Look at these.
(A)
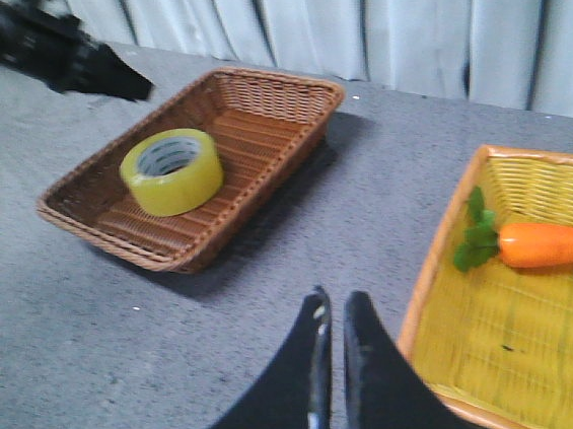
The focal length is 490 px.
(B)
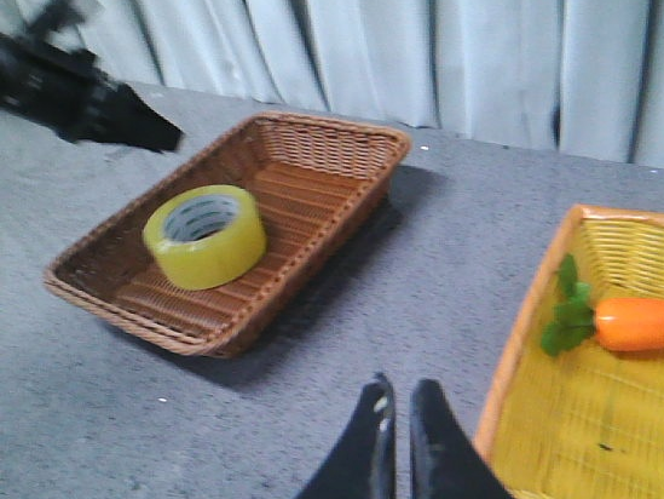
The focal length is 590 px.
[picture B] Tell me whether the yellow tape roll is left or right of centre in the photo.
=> left
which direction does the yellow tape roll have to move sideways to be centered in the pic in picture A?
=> right
